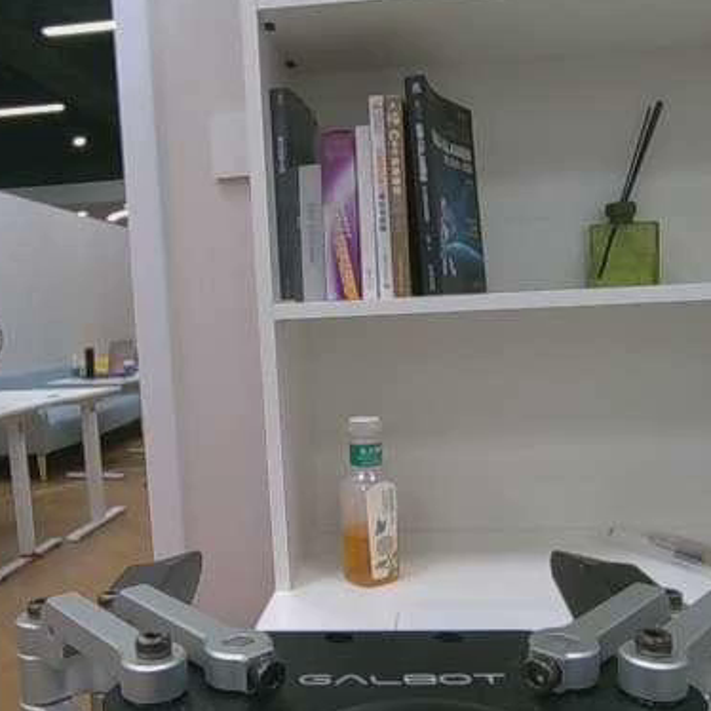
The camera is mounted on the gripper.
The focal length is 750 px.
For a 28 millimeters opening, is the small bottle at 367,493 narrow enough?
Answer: nope
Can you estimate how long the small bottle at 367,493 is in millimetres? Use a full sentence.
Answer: Measured end to end, the small bottle at 367,493 is approximately 205 millimeters.
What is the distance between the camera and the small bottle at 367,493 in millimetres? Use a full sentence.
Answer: The range from the camera to the small bottle at 367,493 is 893 millimeters.
